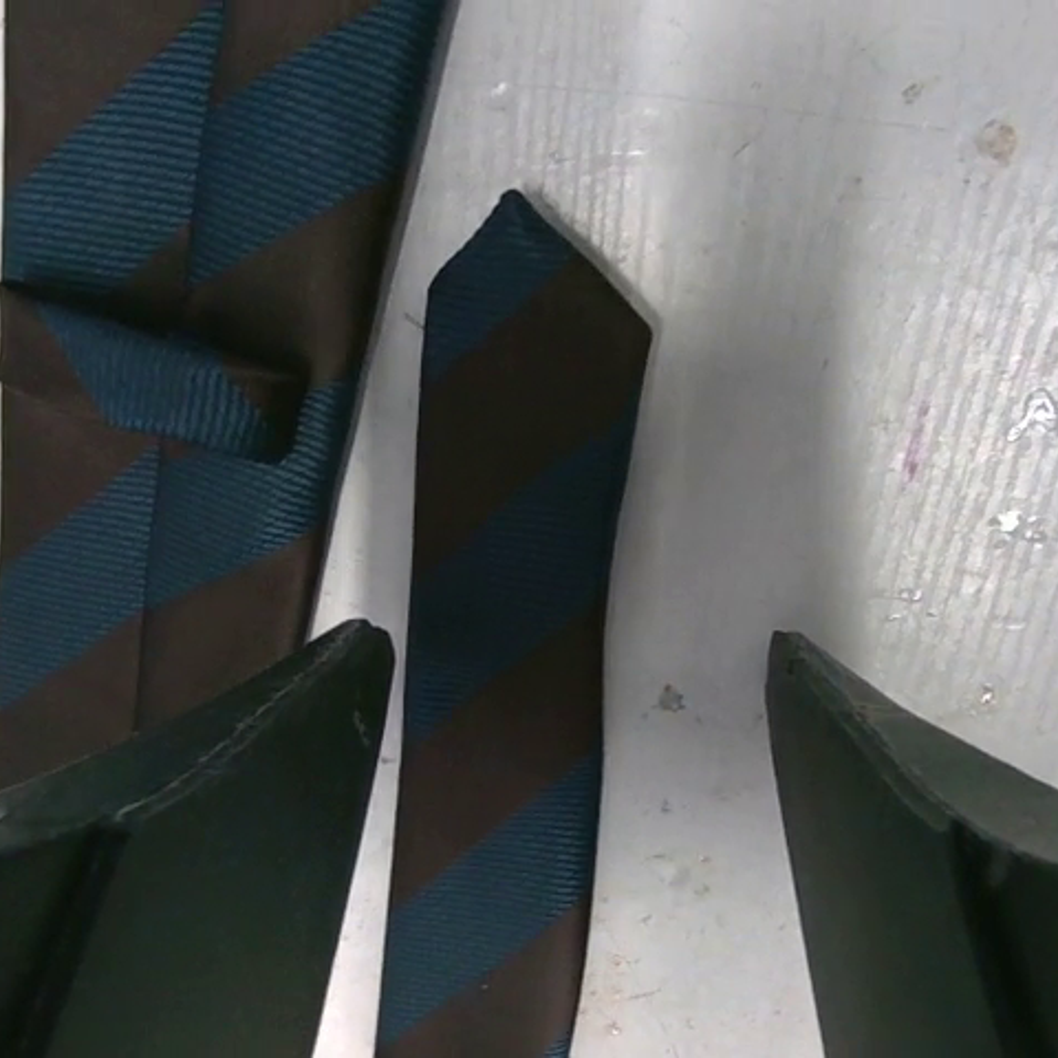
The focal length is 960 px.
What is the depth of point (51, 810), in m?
0.077
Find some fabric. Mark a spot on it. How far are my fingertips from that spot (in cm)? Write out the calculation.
Where the fingertips would meet: pixel (572, 649), depth ≈ 14.9 cm
Fabric: pixel (536, 340), depth ≈ 13.8 cm
Ahead = object depth − fingertip depth = 13.8 − 14.9 = -1.1 cm
Right of the fingertips ≈ -0.5 cm
Down from the fingertips ≈ -4.6 cm
Straight-line distance = √(ahead² + right² + down²) = √((-1.1)² + (-0.5)² + (-4.6)²) = 4.8 cm
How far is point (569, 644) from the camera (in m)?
0.154
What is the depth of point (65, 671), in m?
0.167
